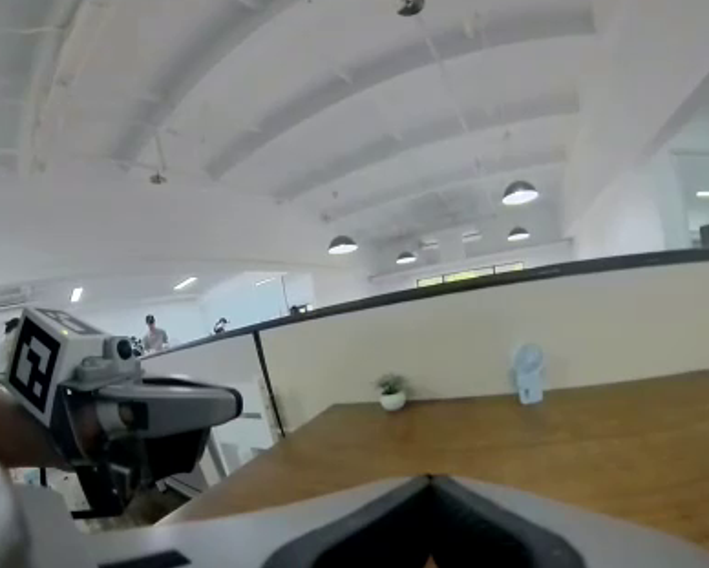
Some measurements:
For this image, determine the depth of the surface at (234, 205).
4.73m.

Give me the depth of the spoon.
I don't see the spoon anywhere in the frame.

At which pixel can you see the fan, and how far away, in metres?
(530, 373), 0.44m

